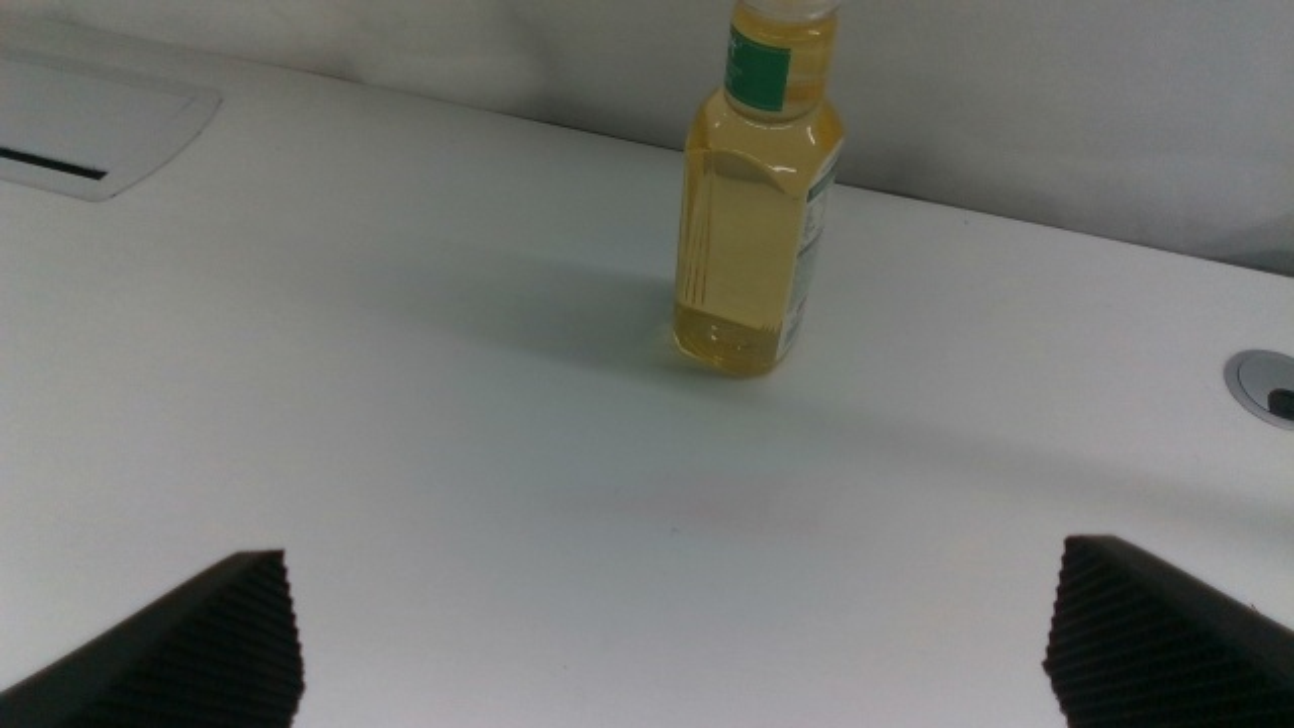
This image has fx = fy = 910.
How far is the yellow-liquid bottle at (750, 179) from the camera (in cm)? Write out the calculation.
True size ≈ 6.1 cm
Edges: (684, 164), (826, 197)
Size in the image = √((826 − 684)² + (197 − 164)²) = 146 px
Depth = focal length × true size ÷ size in the image = 910 × 6.1 ÷ 146 = 38.0 cm
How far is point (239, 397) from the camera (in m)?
0.437
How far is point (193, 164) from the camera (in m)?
0.562
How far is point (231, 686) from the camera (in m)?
0.102
